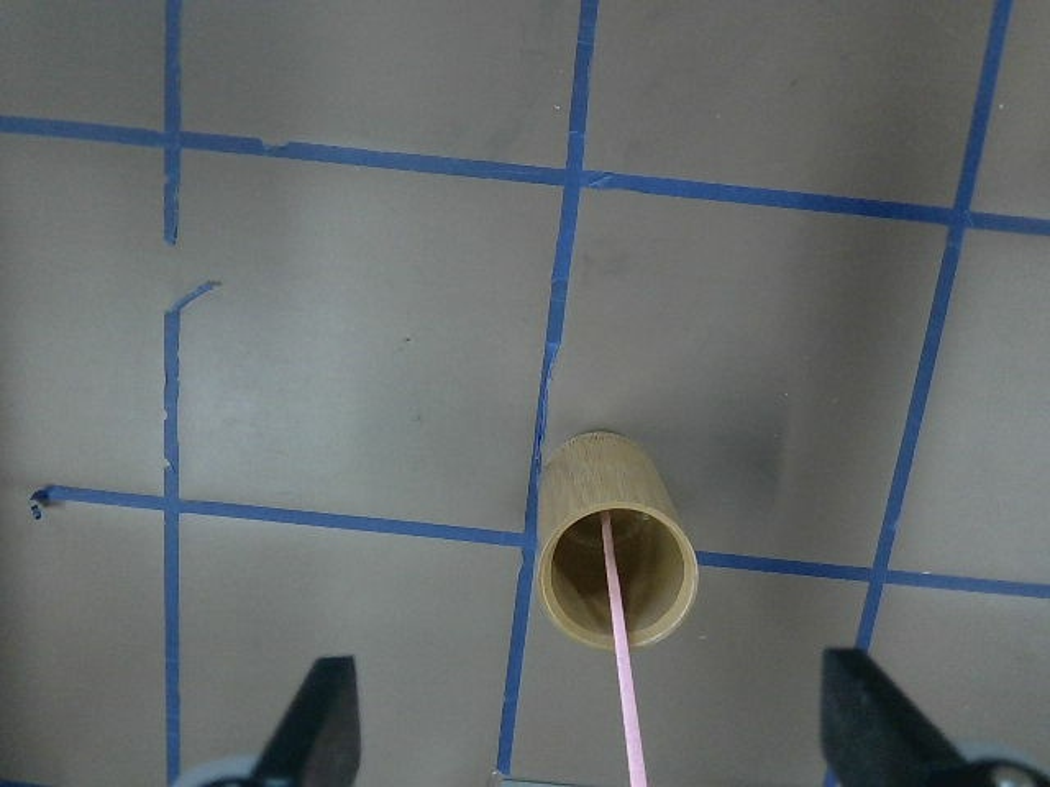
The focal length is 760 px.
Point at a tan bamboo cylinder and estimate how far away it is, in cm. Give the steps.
Pixel: (599, 474)
Opposite edges: (540, 540), (688, 540)
Apparent span = 688 - 540 = 148 px
Physical span ≈ 7.4 cm
Depth = focal length * physical span / apparent span = 760 * 7.4 / 148 = 38.0 cm
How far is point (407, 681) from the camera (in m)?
0.542
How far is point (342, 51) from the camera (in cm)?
45.0
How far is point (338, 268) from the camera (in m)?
0.478
